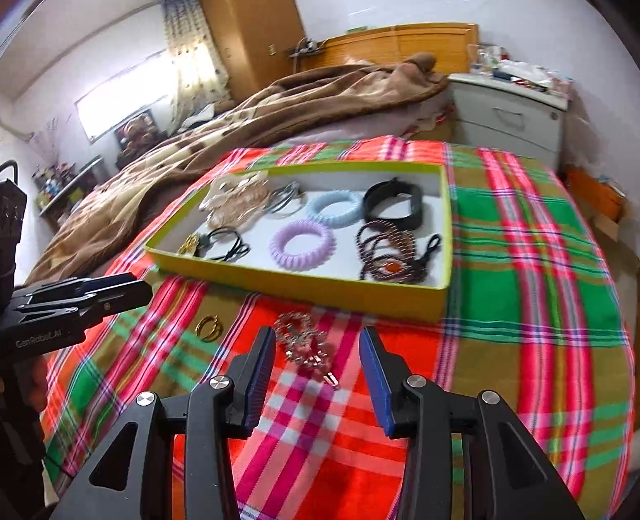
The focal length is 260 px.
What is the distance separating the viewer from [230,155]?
1.467 feet

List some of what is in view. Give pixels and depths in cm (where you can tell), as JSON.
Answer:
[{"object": "gold ring", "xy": [208, 327]}, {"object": "yellow-green tray", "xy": [301, 286], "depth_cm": 15.6}, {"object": "rhinestone clip", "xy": [307, 348], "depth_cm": 14.0}]

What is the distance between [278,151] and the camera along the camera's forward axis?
407mm

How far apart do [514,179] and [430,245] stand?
0.588 feet

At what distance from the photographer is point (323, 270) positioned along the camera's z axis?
187mm

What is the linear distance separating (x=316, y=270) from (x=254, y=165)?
0.893 feet

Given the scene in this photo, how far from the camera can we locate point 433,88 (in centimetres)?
62.7

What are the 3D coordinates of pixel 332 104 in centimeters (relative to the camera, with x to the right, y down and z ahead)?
(3.4, -42.1, 59.7)

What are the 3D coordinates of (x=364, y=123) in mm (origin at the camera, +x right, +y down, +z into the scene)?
(113, -347, 577)

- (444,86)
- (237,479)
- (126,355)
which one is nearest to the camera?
(237,479)

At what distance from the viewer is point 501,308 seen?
0.132m

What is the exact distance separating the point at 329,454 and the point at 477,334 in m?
0.107

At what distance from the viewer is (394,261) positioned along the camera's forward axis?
0.169 m

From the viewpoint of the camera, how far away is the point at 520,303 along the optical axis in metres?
0.129

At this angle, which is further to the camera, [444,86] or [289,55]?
[289,55]

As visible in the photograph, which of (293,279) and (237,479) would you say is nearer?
(237,479)

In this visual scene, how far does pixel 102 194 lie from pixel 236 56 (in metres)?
1.536

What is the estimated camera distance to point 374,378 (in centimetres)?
8.7
